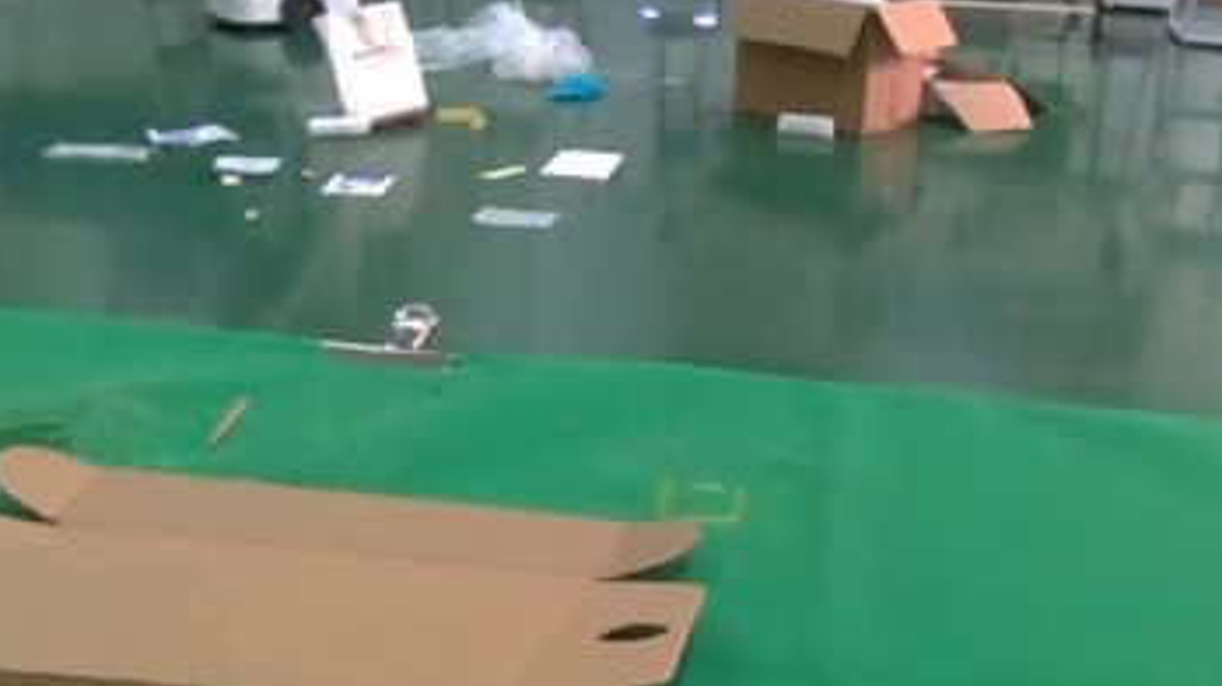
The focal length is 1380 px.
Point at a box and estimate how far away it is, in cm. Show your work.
Position in the image: (845, 61)
Endpoints: (736, 53), (927, 71)
Size in pixels = sqrt((927 - 736)^2 + (71 - 53)^2) = 192 px
True size ≈ 59.1 cm
Depth = focal length * true size / size in pixels = 1380 * 59.1 / 192 = 424.8 cm
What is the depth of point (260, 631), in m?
0.457
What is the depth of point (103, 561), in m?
0.519
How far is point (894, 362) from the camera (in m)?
2.731
